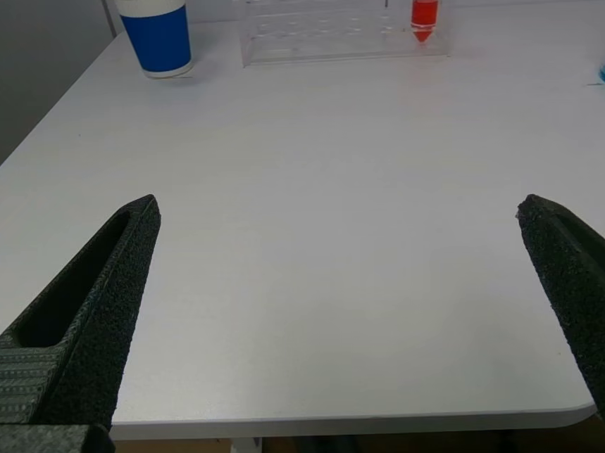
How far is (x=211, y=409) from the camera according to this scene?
0.722ft

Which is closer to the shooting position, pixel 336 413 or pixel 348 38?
pixel 336 413

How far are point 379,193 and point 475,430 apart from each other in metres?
0.17

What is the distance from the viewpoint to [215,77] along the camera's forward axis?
0.52 meters

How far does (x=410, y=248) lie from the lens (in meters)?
0.29

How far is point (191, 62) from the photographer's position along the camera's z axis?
1.815ft

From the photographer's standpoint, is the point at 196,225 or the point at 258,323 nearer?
the point at 258,323

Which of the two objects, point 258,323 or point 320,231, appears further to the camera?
point 320,231

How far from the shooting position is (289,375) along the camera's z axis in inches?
9.08

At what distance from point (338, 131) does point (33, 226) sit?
25.7cm

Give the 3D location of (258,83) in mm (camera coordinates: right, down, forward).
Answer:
(-48, -157, 497)

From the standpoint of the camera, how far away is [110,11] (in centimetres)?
67.3

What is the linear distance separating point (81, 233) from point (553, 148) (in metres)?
0.37

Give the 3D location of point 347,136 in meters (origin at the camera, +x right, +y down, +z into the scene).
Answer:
(0.040, -0.079, 0.399)

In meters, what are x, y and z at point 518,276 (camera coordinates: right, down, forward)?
(0.128, 0.029, 0.268)

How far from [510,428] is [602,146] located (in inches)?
10.20

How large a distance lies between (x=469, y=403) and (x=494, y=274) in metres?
0.09

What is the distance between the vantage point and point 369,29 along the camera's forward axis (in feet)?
1.79

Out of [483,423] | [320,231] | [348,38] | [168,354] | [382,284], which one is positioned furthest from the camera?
[348,38]

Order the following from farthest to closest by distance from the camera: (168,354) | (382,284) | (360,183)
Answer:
(360,183) > (382,284) > (168,354)

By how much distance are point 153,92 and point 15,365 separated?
475 mm

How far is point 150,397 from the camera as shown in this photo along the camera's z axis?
22.7 centimetres

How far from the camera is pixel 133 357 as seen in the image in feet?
0.80
